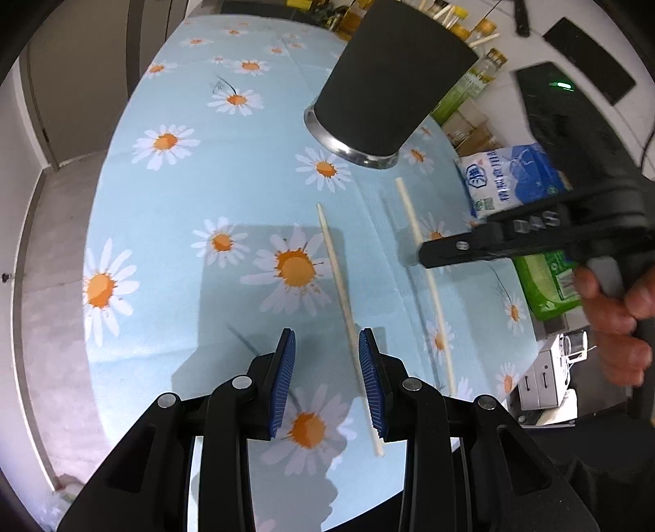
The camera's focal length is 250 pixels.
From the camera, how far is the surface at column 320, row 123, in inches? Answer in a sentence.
From where the picture was taken, the surface at column 320, row 123 is about 8.9 inches away.

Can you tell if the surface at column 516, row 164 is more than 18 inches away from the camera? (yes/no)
no

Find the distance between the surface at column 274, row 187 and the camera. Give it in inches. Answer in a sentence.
The depth of the surface at column 274, row 187 is 7.4 inches.

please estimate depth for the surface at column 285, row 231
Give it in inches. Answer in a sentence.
The surface at column 285, row 231 has a depth from the camera of 7.0 inches.

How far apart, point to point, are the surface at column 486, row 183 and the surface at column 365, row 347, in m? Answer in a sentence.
From the surface at column 486, row 183 to the surface at column 365, row 347 it is 0.329 metres.

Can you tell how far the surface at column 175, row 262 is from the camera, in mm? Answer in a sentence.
The surface at column 175, row 262 sits 138 millimetres from the camera.

